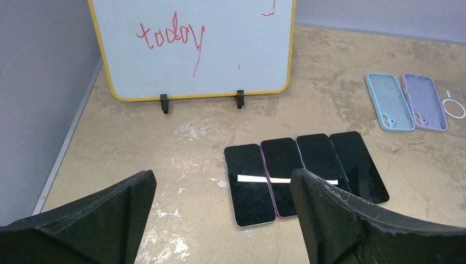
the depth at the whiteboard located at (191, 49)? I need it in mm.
Roughly 427 millimetres.
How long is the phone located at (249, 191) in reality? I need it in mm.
Roughly 142 millimetres.
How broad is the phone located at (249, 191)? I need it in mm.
Roughly 67 millimetres.
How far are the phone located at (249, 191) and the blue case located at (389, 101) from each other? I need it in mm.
Roughly 387 millimetres.
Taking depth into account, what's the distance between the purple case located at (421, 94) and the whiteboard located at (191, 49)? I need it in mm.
Roughly 536 millimetres.
